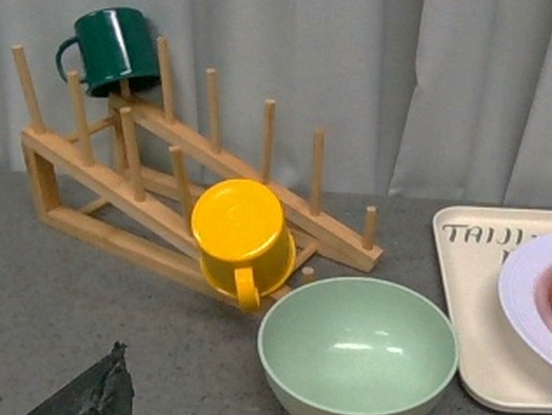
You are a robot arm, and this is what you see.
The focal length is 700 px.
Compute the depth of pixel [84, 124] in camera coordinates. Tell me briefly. Approximately 0.610 meters.
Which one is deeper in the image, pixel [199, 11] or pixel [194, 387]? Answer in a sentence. Pixel [199, 11] is more distant.
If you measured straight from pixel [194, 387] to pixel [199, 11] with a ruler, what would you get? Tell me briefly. ~0.371 meters
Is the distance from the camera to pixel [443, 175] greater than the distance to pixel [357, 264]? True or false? true
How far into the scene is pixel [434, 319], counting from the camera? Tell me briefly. 0.486 meters from the camera.
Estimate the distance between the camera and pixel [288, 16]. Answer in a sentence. It's 0.674 meters away.
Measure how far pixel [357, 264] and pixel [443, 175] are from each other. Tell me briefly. Just about 0.171 meters.
